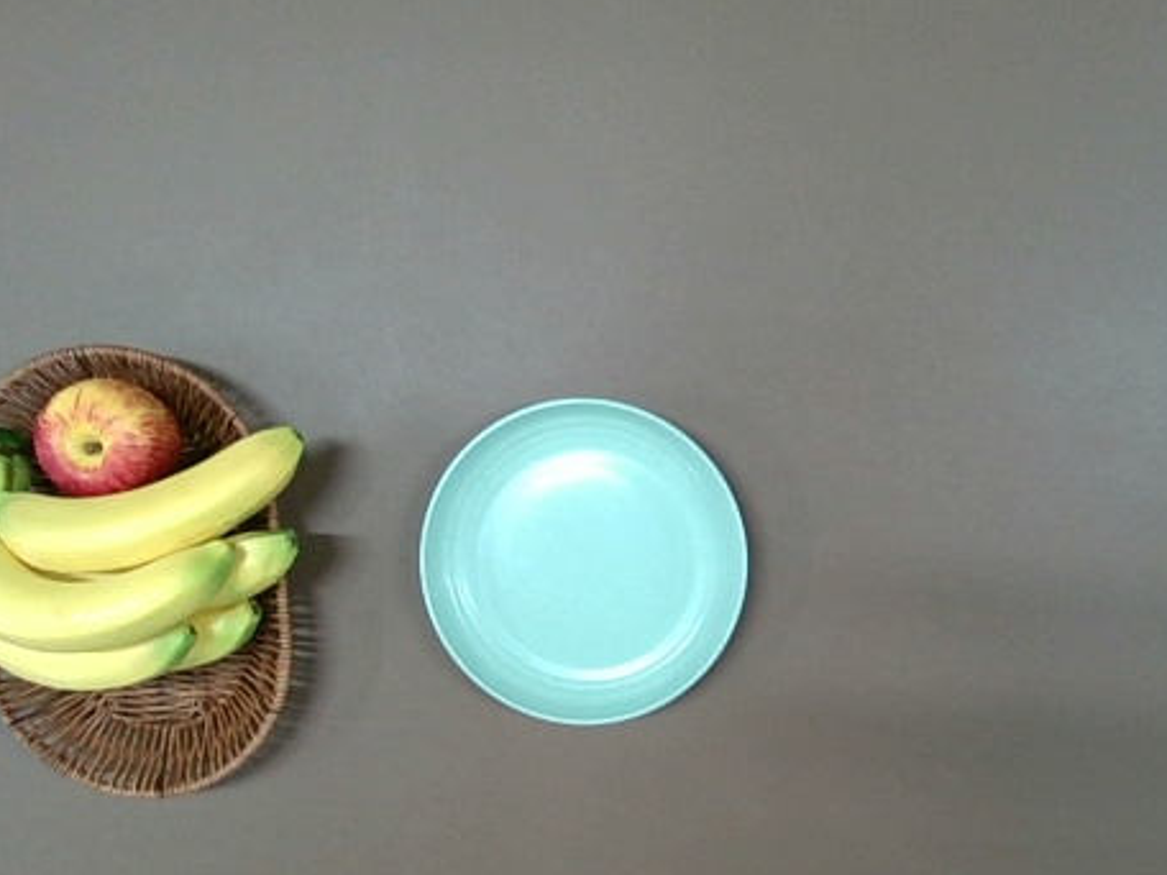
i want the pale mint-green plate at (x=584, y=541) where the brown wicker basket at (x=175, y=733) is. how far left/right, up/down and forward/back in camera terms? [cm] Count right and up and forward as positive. -26.8, -12.4, +2.1
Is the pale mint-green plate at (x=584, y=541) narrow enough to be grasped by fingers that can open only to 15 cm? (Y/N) N
